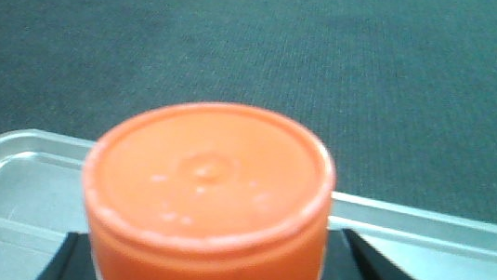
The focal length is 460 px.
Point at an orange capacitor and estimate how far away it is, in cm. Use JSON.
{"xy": [207, 195], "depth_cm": 7.3}
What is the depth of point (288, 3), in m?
0.38
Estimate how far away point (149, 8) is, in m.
0.35
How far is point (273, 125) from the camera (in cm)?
8.7
